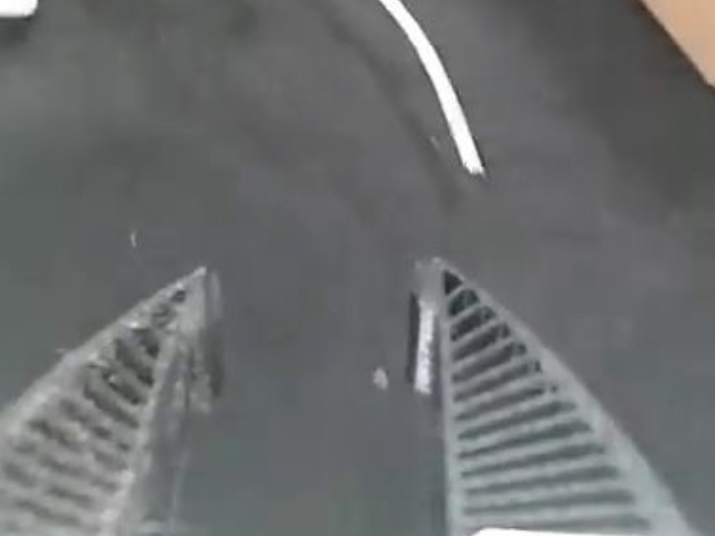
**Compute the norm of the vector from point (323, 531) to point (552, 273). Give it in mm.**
79 mm

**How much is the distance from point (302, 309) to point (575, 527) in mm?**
116 mm

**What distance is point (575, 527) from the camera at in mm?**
88 mm

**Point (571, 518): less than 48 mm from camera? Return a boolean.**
False

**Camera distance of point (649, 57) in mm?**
211 mm

